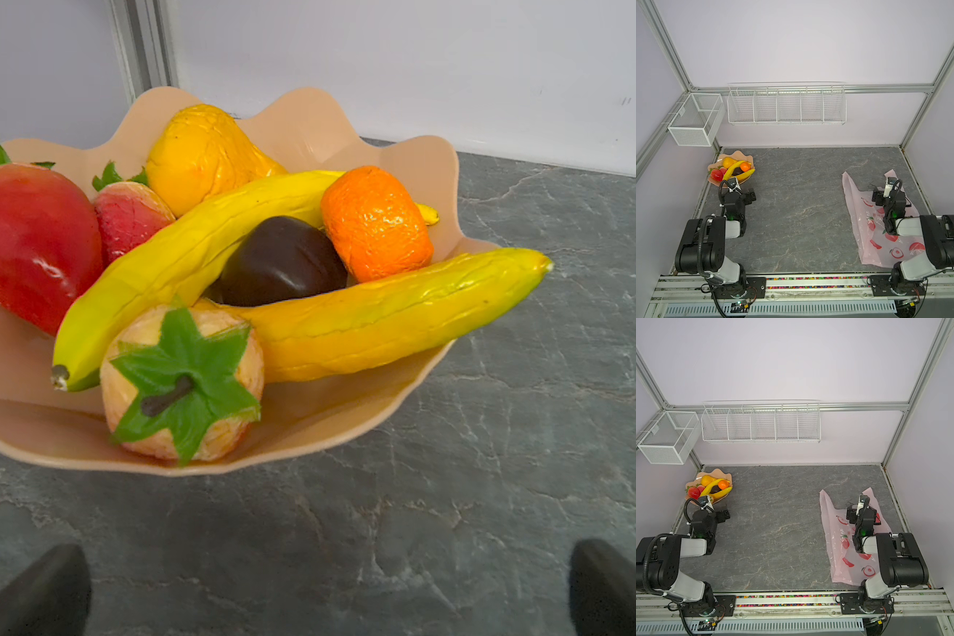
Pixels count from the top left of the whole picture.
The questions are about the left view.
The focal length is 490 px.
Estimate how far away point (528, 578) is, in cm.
18.1
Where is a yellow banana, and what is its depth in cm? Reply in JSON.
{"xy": [390, 311], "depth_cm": 17.2}
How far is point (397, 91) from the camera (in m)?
0.41
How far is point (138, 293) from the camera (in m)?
0.18
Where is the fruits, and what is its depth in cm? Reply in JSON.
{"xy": [215, 259], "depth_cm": 22.4}
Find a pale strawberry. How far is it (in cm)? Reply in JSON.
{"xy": [181, 386], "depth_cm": 13.1}
